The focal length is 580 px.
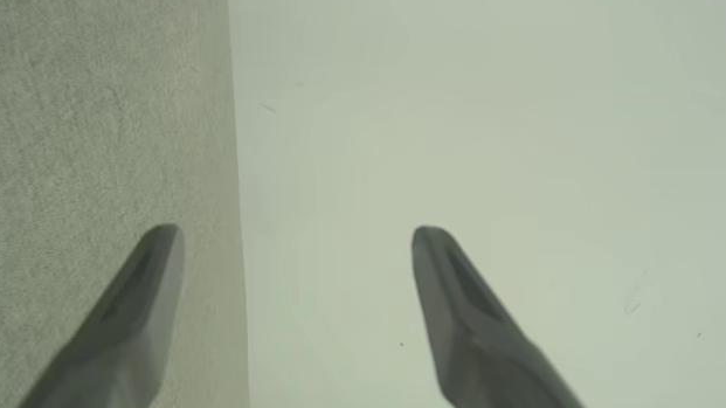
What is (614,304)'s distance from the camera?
829mm

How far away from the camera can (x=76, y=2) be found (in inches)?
6.60

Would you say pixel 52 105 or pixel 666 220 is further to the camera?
pixel 666 220

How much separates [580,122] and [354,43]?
0.264 meters

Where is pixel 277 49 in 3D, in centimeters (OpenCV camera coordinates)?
(-9.3, -16.9, 61.4)

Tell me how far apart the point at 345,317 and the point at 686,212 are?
454 millimetres

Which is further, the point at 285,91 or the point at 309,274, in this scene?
the point at 309,274

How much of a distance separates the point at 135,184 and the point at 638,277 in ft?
2.409

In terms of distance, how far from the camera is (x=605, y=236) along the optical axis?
76.1 centimetres

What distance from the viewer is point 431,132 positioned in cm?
67.6

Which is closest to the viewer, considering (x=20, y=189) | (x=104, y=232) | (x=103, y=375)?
(x=103, y=375)

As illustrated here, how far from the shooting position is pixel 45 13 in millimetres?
152

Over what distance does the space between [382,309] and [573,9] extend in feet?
1.517

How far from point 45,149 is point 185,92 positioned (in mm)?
124

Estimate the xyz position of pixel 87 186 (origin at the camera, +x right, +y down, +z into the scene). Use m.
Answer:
(-0.095, -0.006, 0.187)

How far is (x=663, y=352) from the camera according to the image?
2.883ft

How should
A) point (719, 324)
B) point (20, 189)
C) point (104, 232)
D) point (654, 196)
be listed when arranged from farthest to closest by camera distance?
1. point (719, 324)
2. point (654, 196)
3. point (104, 232)
4. point (20, 189)

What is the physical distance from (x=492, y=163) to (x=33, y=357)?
1.953ft

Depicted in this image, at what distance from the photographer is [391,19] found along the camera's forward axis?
596 millimetres

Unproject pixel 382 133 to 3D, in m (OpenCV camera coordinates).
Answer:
(0.022, -0.082, 0.675)

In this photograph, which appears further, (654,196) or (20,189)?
(654,196)

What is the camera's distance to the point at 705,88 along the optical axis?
2.109 feet

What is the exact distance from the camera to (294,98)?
64.9 centimetres
